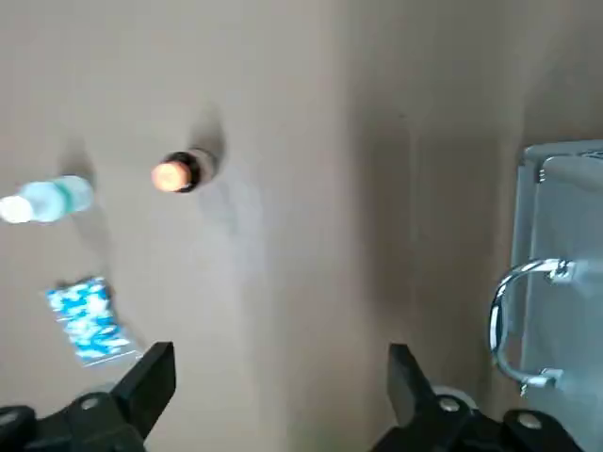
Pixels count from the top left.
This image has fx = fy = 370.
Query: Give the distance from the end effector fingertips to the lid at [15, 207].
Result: About 14.8 inches.
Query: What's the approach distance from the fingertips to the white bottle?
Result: About 9.8 inches along the axis.
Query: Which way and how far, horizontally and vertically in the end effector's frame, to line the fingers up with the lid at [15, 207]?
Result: It's 11.7 inches to the left and 1.8 inches up in the gripper's frame.
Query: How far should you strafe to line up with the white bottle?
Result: 11.1 inches to the left or so.
